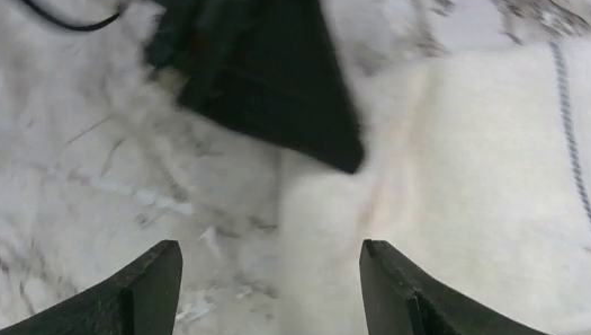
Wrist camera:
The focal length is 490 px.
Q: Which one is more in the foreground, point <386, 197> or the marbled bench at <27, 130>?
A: point <386, 197>
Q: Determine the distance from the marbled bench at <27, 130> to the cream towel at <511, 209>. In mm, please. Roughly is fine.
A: 265 mm
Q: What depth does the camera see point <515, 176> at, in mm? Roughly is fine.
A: 226 mm
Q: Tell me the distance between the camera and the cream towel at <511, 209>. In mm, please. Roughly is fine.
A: 223 mm
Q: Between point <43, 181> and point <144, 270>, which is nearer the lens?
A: point <144, 270>
